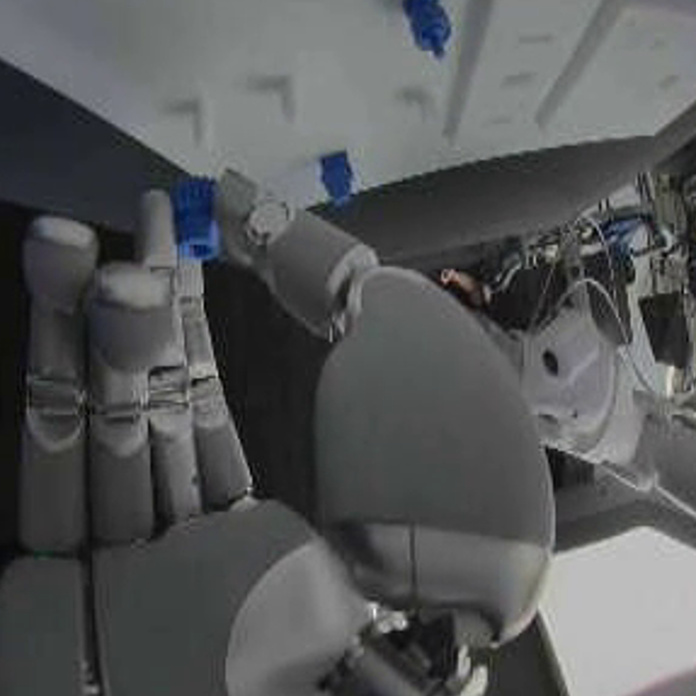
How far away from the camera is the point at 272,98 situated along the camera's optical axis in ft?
0.434

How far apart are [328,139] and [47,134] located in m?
0.159

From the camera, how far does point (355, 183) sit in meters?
0.250

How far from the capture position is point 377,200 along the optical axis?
0.311 metres

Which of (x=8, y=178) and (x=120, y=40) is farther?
(x=8, y=178)

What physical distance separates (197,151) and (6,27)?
115 millimetres

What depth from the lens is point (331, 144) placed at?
0.188 meters

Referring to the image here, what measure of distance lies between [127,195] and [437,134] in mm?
217

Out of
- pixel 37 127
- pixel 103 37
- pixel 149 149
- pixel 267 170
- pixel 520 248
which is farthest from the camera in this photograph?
pixel 520 248

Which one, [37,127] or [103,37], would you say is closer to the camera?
[103,37]

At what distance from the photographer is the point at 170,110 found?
115mm

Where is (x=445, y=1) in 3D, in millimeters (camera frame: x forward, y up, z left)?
(98, 104, -46)

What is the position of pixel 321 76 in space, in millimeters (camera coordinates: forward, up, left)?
(128, 98, 7)

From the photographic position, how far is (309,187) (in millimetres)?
241

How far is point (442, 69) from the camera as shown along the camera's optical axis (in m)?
0.137

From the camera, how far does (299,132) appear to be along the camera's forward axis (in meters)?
0.165

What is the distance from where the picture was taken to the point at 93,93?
0.086 m

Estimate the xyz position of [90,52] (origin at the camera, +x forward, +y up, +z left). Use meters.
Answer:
(0.069, 0.085, 0.085)

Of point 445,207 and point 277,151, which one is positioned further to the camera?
point 445,207

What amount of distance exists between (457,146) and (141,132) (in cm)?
20.6

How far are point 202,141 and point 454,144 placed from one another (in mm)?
170

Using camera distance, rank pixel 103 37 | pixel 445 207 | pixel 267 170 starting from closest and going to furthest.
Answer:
pixel 103 37, pixel 267 170, pixel 445 207
